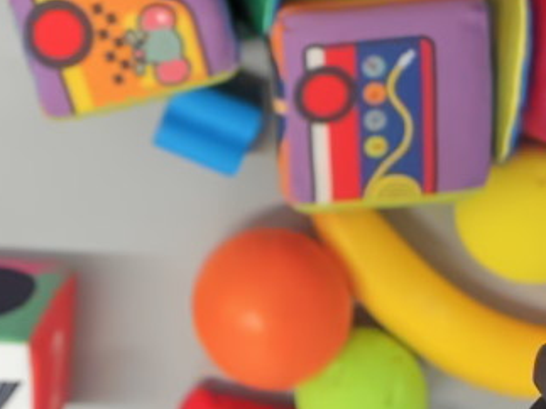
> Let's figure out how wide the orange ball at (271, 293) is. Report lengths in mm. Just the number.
69
